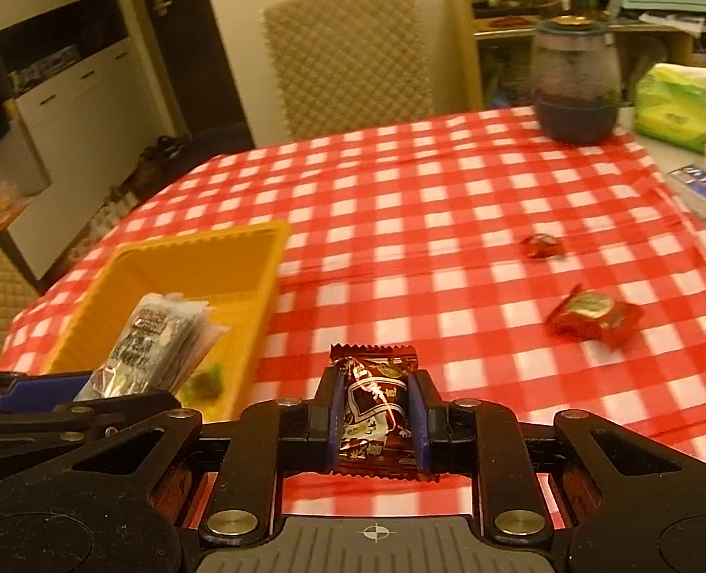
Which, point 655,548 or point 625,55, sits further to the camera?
point 625,55

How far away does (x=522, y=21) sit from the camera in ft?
3.33

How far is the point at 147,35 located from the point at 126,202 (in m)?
1.25

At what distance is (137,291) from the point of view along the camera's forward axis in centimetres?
51.1

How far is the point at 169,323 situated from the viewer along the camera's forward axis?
197 mm

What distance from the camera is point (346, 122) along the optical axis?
133.7cm

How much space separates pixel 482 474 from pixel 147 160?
3247 millimetres

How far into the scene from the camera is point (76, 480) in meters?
0.06

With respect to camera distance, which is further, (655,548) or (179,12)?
(179,12)

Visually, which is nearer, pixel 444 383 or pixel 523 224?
pixel 444 383

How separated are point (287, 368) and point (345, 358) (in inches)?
11.08

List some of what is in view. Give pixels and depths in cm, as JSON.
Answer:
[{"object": "brown candy bar", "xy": [376, 412], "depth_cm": 12.7}]

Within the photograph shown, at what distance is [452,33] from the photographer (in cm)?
135.3

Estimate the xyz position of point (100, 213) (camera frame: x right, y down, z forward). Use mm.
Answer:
(-1415, -393, 2458)

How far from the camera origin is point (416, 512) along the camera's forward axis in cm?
29.1

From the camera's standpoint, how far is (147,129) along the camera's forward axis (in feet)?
9.88

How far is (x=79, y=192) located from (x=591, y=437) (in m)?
2.81

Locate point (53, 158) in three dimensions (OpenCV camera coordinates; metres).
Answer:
(-1.576, -0.643, 2.152)
